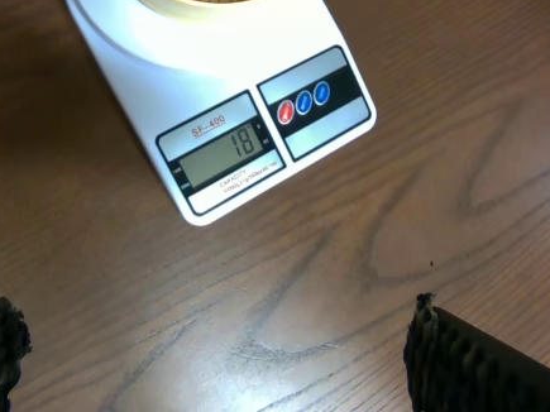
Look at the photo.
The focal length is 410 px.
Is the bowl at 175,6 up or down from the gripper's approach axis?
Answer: Up
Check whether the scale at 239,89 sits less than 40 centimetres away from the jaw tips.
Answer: Yes
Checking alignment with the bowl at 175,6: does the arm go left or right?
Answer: Left
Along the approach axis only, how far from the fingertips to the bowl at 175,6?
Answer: 15.0 centimetres
